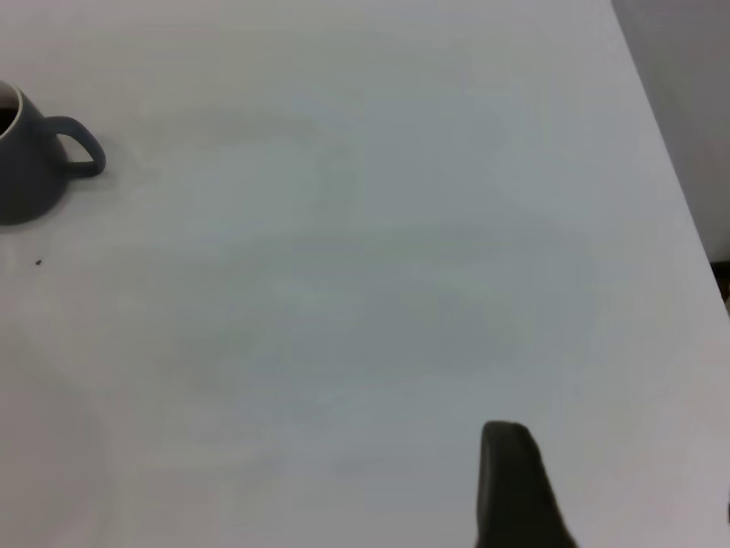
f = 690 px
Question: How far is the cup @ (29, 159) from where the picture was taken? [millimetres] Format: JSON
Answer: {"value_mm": 531}

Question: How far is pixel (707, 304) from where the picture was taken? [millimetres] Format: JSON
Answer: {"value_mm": 533}

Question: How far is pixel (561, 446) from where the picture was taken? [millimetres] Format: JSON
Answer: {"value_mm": 476}

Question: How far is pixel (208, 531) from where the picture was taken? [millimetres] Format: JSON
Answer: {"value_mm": 446}

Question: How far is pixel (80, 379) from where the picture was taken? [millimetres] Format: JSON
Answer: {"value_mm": 498}

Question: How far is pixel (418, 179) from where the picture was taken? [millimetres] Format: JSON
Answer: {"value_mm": 589}

